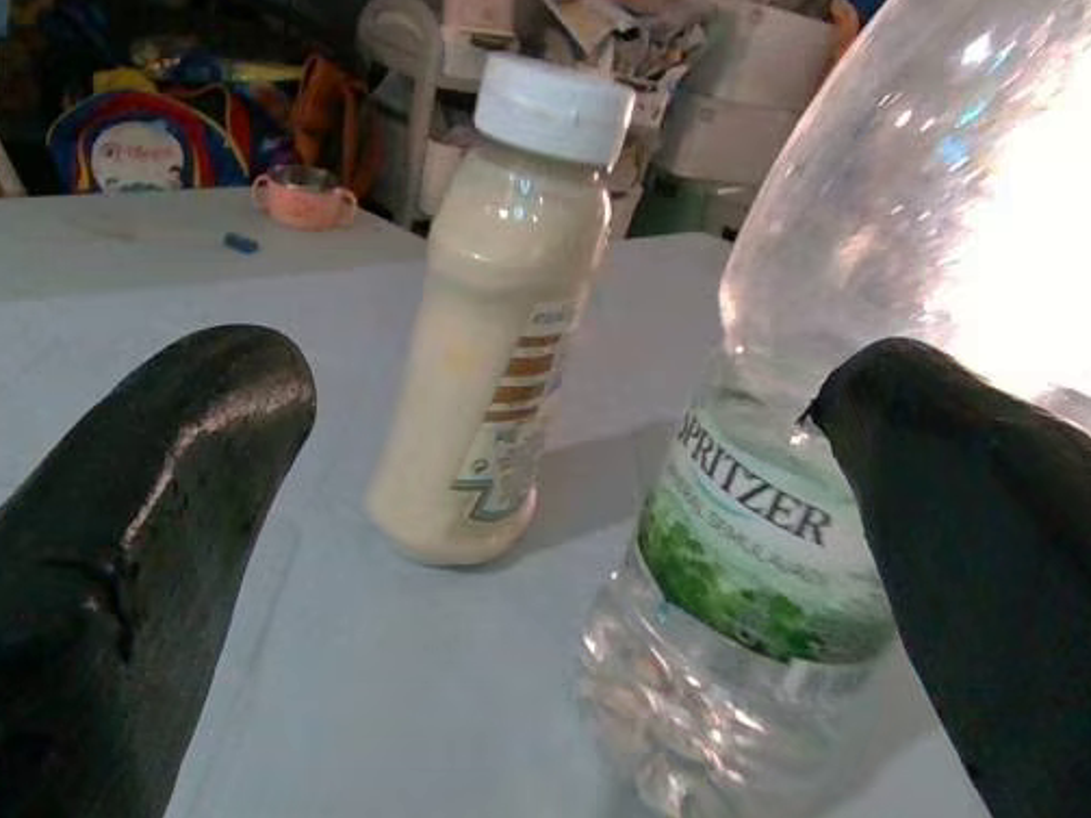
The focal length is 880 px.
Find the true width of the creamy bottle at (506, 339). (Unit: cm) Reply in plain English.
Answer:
To grasp the creamy bottle at (506, 339), the gripper must open about 3.9 centimeters.
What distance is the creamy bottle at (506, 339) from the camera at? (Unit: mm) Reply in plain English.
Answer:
The creamy bottle at (506, 339) lies at roughly 218 millimeters from the camera.
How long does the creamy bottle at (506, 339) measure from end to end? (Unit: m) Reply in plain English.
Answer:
Judging from the image, the creamy bottle at (506, 339) is about 0.135 meters long.
